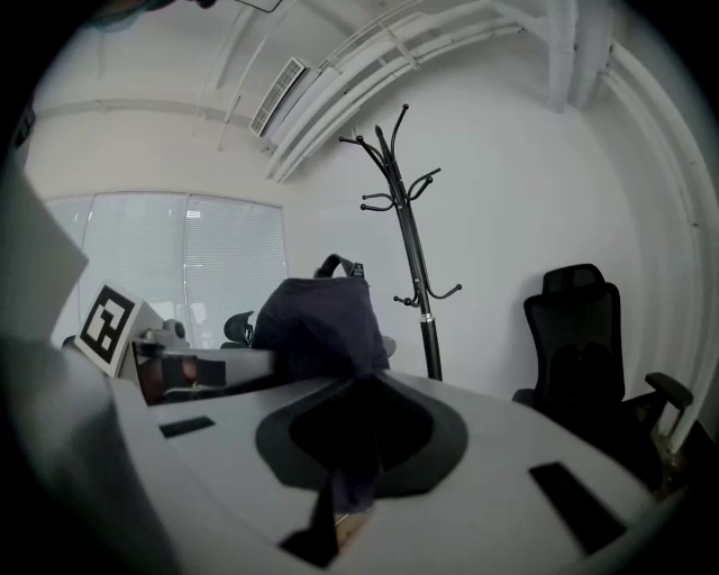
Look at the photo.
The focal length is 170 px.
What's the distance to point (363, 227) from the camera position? 1.5 meters
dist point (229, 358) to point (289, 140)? 2.1 meters
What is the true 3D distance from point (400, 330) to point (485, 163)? 1.3 meters
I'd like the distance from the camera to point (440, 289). 1.1 meters
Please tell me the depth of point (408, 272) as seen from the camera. 1.2 meters
